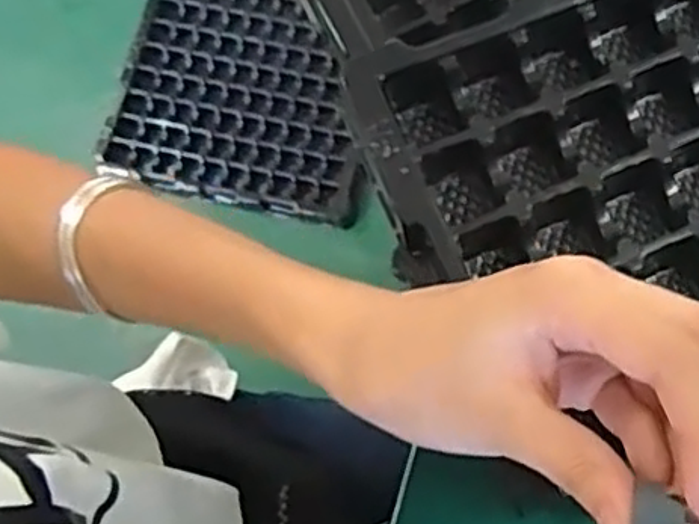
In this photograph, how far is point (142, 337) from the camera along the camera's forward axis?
63.2 centimetres

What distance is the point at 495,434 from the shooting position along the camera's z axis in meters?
0.245

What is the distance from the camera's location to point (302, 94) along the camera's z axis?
0.755 meters

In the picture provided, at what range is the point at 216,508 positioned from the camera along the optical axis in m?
0.426

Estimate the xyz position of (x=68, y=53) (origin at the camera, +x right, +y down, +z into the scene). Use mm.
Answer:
(-446, -342, 1633)

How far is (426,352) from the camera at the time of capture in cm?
24.3

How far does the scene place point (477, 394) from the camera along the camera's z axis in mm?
243

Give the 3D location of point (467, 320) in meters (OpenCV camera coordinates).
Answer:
(0.033, 0.016, 0.242)

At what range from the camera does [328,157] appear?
741mm

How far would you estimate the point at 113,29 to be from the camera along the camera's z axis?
1.619 metres

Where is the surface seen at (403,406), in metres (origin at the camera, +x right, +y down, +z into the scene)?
(0.016, 0.040, 0.247)

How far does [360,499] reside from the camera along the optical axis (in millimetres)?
501
